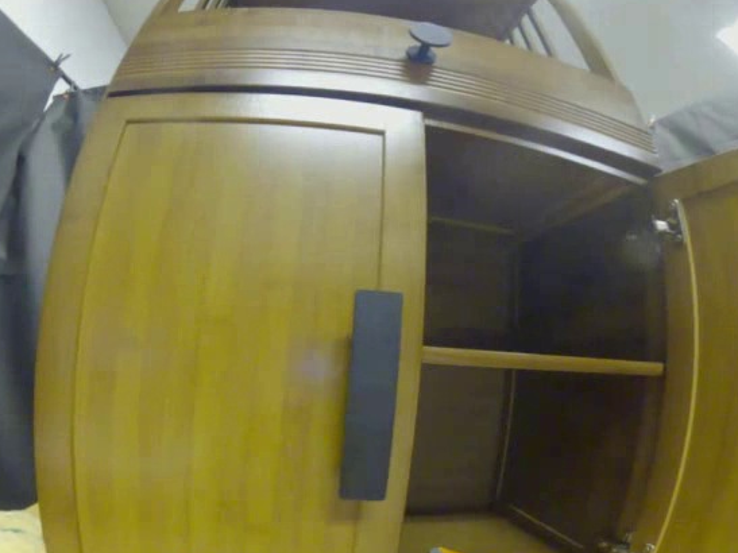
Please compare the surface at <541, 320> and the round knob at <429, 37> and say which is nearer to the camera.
round knob at <429, 37>
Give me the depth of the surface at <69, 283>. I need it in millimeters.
231
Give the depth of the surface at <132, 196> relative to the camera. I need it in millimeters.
256
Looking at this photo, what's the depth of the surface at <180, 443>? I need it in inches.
8.8
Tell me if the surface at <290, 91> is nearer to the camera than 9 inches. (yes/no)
no
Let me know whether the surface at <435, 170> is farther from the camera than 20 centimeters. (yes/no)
yes
